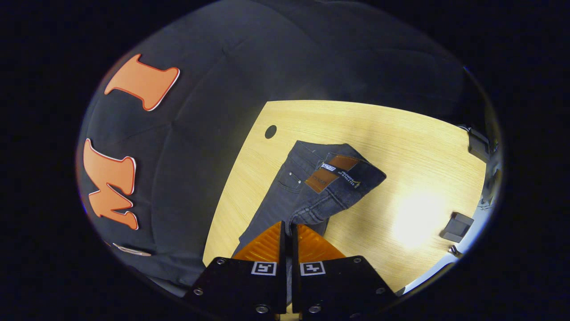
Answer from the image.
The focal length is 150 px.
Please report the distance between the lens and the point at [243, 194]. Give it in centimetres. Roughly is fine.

49 cm

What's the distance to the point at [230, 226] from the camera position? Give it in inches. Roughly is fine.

19 in

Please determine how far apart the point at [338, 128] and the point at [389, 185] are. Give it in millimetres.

196 mm

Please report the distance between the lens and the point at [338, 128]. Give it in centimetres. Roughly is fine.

33 cm

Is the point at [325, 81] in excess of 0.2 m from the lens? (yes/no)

yes

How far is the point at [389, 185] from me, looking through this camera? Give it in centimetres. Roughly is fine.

21 cm

